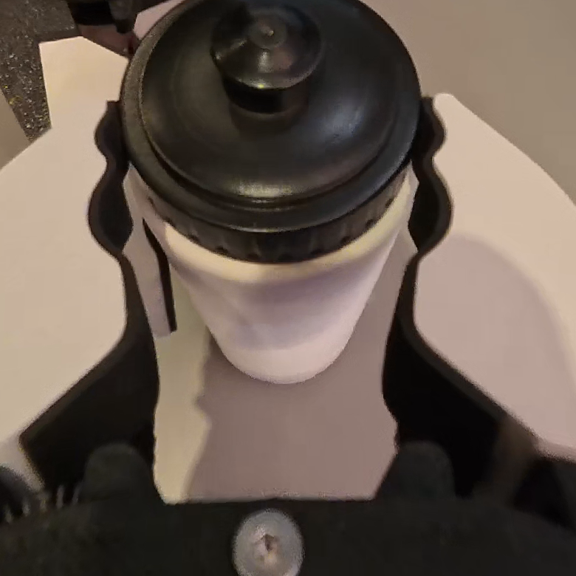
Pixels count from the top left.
Q: does the spot at pixel <93, 435> sit further than 0.06 meters away from the lens
A: Yes.
Q: How far off is the spot at pixel <232, 303> from whoever took this picture in m? Use a full sentence.
A: The image puts the spot at pixel <232, 303> at a depth of 0.153 meters.
Q: Distance of the spot at pixel <232, 303> relative to the spot at pixel <275, 308> in m? Use a full sentence.
A: The direct distance between the spot at pixel <275, 308> and the spot at pixel <232, 303> works out to 0.011 meters.
Q: From the camera's point of view, is the spot at pixel <275, 308> more than 0.2 meters away?
A: No.
Q: Work out how far the spot at pixel <263, 35> is from the spot at pixel <93, 435>. Use m. Use a full sentence.
A: The straight-line distance between the spot at pixel <263, 35> and the spot at pixel <93, 435> is 0.072 meters.
Q: What's the depth to the spot at pixel <263, 35> in m? Use a full sentence.
A: The spot at pixel <263, 35> is at a depth of 0.104 meters.
Q: Could you check if the spot at pixel <476, 193> is closer to the camera than 0.2 meters?
A: Yes.
